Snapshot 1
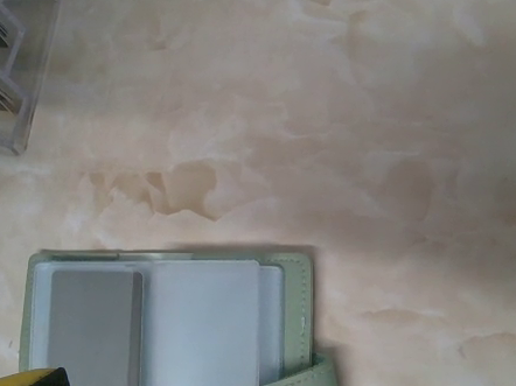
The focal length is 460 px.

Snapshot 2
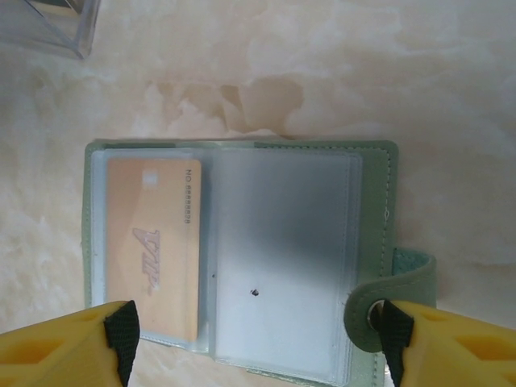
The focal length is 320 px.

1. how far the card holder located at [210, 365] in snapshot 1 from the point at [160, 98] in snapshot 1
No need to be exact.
5 in
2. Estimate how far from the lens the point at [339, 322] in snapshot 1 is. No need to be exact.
7 in
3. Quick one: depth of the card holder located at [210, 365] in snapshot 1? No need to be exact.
8 in
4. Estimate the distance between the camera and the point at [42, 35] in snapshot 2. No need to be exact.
7 in
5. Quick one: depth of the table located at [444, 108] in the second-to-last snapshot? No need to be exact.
7 in
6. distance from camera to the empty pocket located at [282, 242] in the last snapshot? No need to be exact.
5 in
